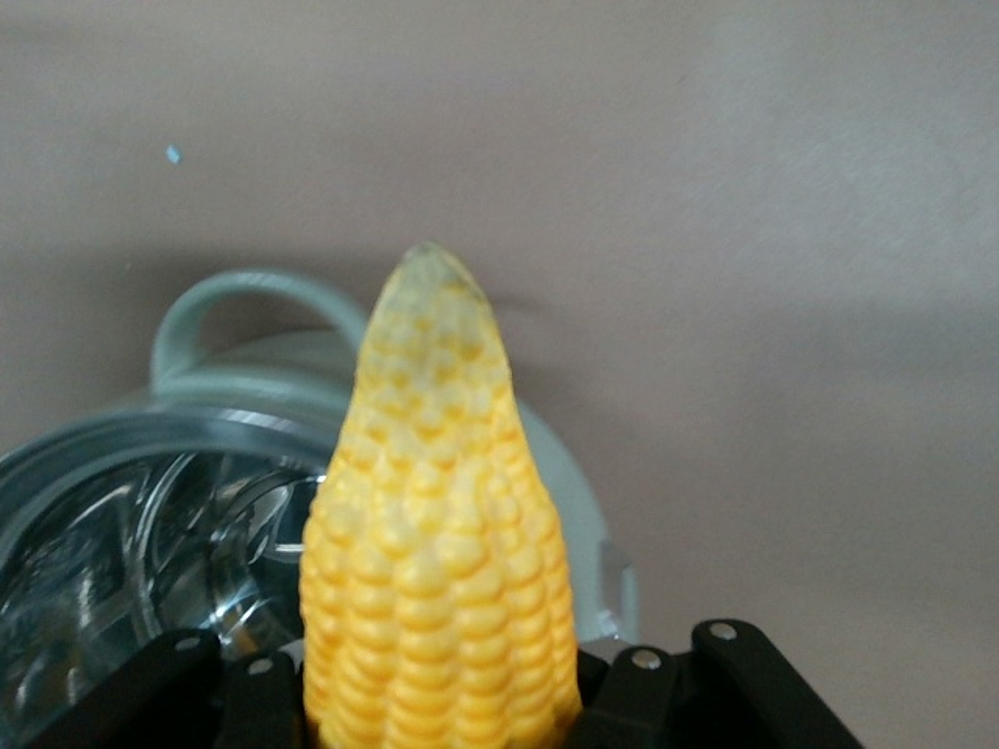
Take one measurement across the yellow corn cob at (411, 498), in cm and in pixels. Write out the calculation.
True size: about 3.8 cm
Endpoints: (313, 502), (547, 493)
Size in pixels = sqrt((547 - 313)^2 + (502 - 493)^2) = 234 px
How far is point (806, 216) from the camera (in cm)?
25.9
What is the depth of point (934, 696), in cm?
30.3
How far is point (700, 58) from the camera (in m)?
0.250
